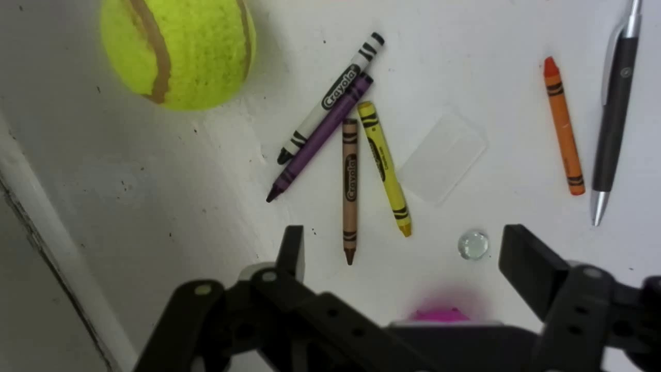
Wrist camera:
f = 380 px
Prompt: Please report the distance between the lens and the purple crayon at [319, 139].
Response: ~210 mm

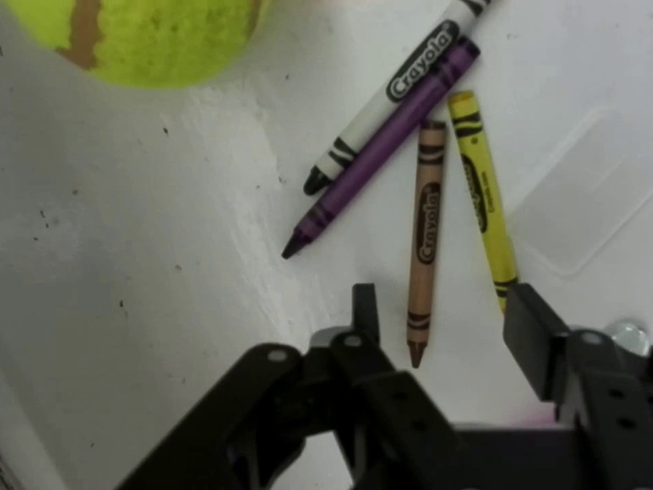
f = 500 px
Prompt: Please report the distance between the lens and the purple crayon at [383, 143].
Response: ~156 mm

